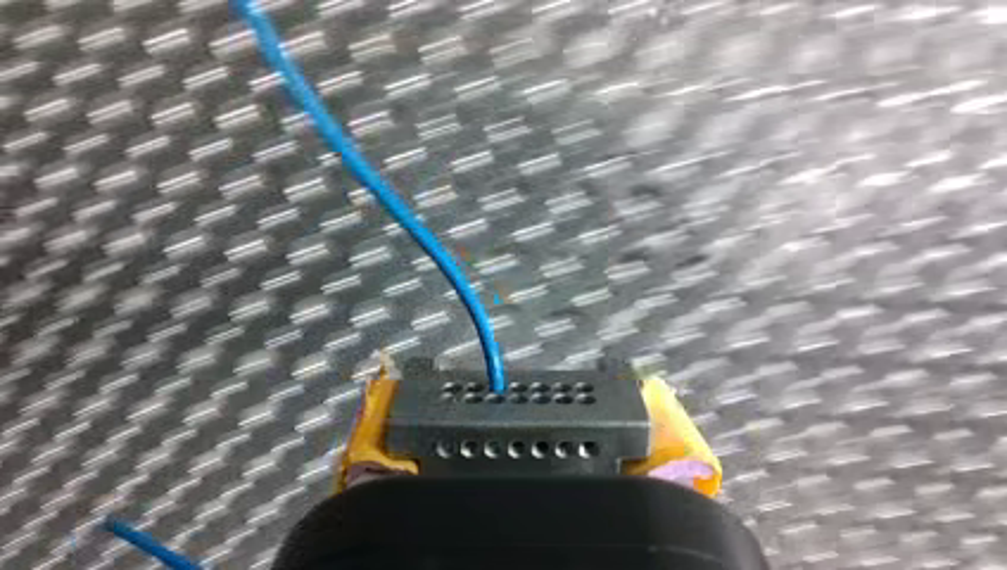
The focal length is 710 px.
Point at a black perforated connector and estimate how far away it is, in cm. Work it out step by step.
Pixel: (564, 426)
Edges: (390, 416), (647, 416)
Apparent span = 647 - 390 = 257 px
Actual span ~ 4.1 cm
Distance from the camera = focal length * actual span / apparent span = 710 * 4.1 / 257 = 11.3 cm
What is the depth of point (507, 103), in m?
0.21
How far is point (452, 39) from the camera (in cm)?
20.1
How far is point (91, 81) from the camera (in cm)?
21.4
